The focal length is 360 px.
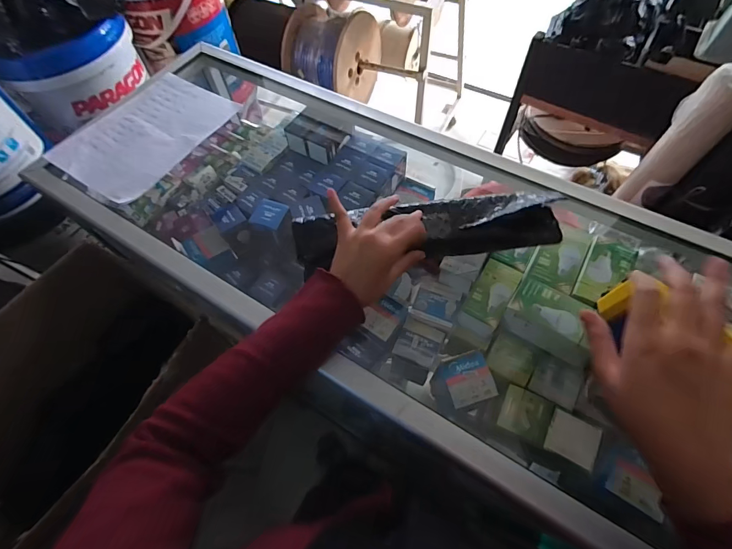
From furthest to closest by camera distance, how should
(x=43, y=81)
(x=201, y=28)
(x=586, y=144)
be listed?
(x=586, y=144), (x=201, y=28), (x=43, y=81)

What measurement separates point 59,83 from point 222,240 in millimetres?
619

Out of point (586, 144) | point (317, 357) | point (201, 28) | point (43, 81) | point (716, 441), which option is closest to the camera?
point (716, 441)

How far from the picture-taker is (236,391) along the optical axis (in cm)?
33.6

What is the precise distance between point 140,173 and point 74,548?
46.8cm

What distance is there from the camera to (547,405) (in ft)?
1.578

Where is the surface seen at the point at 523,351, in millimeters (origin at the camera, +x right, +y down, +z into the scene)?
(222, 109, 512)

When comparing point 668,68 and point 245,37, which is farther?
point 245,37

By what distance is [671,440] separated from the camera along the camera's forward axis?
0.227 meters

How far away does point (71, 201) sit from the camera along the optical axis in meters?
0.514

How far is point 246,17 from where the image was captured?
60.87 inches

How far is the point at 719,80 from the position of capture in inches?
33.44

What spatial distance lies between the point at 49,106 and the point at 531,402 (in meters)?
1.156

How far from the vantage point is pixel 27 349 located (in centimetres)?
73.0

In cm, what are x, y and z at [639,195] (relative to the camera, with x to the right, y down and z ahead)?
(85.7, -24.9, 113.1)

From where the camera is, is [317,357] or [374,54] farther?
[374,54]

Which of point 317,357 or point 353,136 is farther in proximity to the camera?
point 353,136

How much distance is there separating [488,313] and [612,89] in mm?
1318

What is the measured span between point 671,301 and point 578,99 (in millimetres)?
1471

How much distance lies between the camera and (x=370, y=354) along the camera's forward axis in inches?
20.72

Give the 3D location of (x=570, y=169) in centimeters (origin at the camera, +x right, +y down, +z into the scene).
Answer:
(109.1, -56.0, 193.0)

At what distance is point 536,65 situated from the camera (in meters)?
1.337

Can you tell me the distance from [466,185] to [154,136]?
71.5cm
